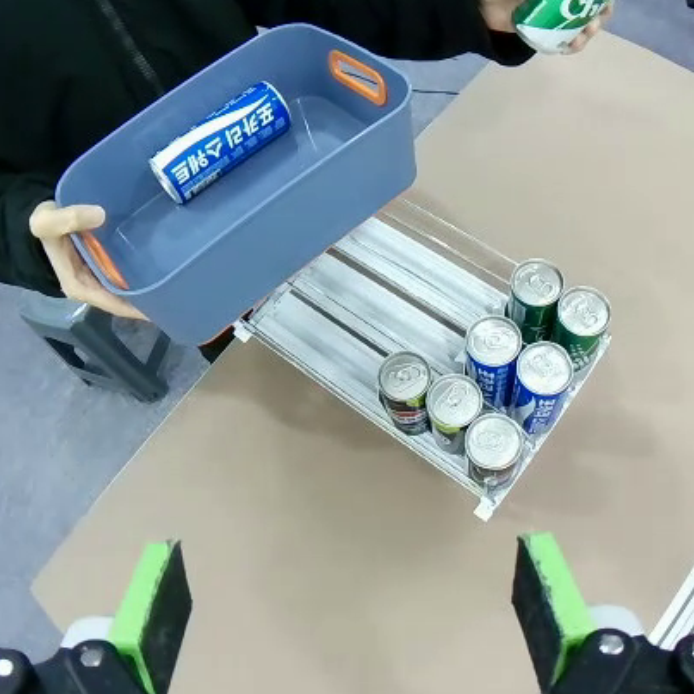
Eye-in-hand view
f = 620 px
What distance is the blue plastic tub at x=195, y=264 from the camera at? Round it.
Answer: I'd estimate 16 inches.
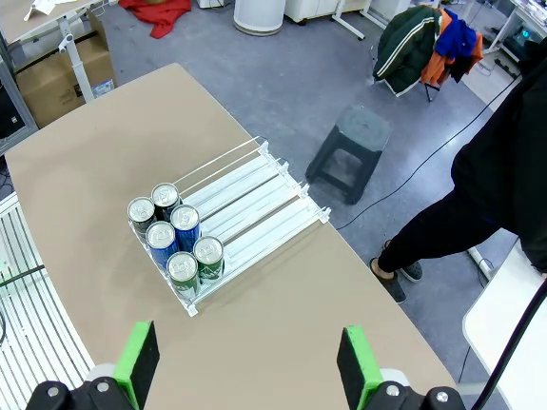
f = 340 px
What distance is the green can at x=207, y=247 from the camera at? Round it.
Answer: I'd estimate 23 inches.
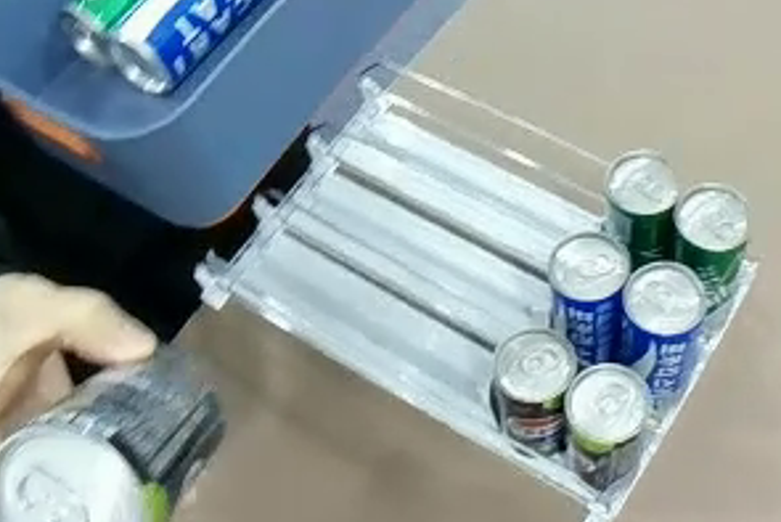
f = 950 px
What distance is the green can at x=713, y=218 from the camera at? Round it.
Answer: I'd estimate 24 inches.
